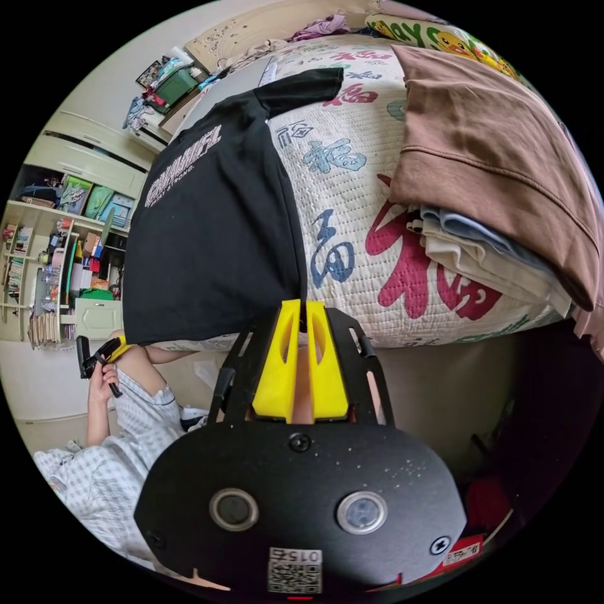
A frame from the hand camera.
Distance from camera to the spot at pixel (443, 394): does it exceed 1m? Reply YES or NO.
NO.

What distance separates the spot at pixel (335, 186) from the camera (metres)?
0.186m.

Distance from camera: which is greater, the spot at pixel (292, 185) or the spot at pixel (430, 435)?
The spot at pixel (430, 435).

